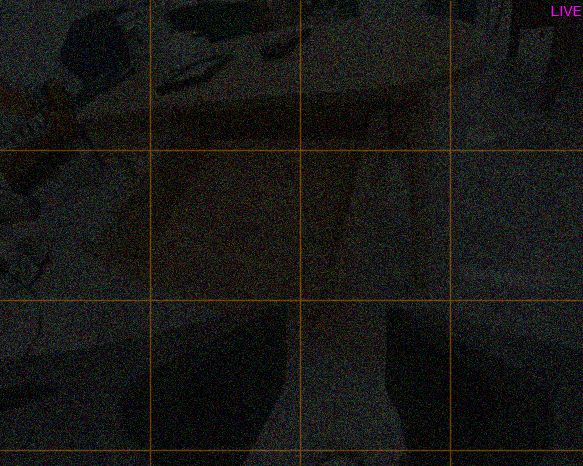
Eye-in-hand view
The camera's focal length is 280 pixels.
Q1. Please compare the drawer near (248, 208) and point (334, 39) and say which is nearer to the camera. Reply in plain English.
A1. Should be the drawer near (248, 208).

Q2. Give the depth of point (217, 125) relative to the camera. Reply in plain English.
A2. Looks like 48.6 cm.

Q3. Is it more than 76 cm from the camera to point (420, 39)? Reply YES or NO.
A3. NO

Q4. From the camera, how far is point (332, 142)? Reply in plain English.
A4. 37.9 cm or so.

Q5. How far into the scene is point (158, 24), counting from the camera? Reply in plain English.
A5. I'd estimate 203.2 cm.

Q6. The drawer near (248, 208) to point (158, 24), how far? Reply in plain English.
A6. The distance is about 277.9 cm.

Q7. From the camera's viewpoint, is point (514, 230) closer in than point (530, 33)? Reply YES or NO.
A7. YES

